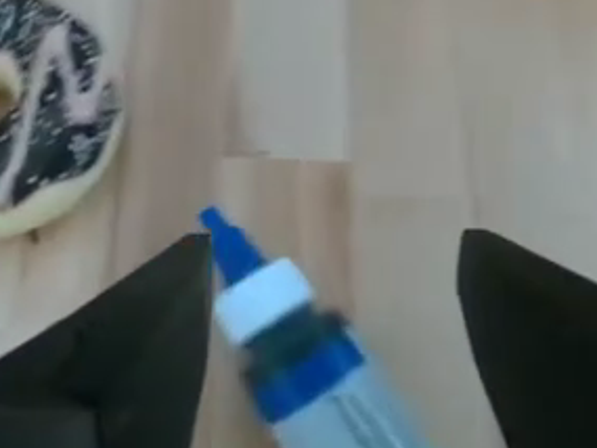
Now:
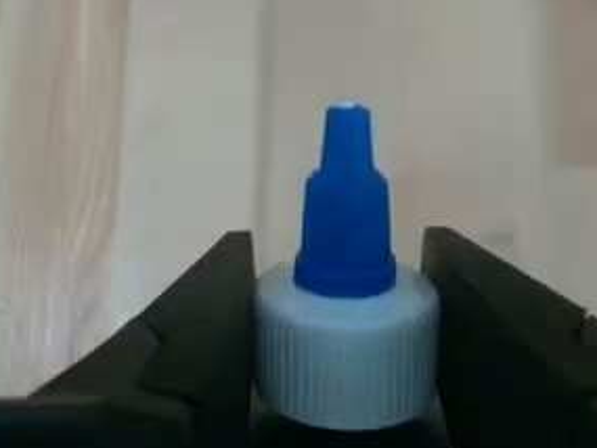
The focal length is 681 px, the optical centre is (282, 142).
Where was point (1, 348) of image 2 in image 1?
out of view
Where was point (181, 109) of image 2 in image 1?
[408, 337]
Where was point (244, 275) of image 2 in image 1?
on the gripper
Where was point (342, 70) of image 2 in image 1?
hidden
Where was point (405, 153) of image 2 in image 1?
out of view
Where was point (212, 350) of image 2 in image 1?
on the gripper
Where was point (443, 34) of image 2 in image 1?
out of view
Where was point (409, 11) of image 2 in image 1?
out of view
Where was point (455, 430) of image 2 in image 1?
on the gripper
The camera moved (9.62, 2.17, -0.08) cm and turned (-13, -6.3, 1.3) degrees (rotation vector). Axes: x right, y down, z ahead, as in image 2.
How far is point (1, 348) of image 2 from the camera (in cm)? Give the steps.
Match in image 1: out of view, so can't triangulate
Estimated depth ~ 20.2 cm
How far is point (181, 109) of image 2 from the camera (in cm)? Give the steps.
Match in image 1: (408, 337)
Lens distortion: small
Without the rotation = (408, 337) rotated by (13, 6.3, -1.3) degrees = (484, 177)
Parallax in x = 484 - 181 = 303 px
Pixels from centre = 484 - 282 = 202 px
Depth = (focal length * move right - pixels from centre * move ahead) / parallax = (681 * 9.62 - 202 * (-0.08)) / 303 = (6551.22 - (-16.16)) / 303 = 6567.38 / 303 = 21.7 cm
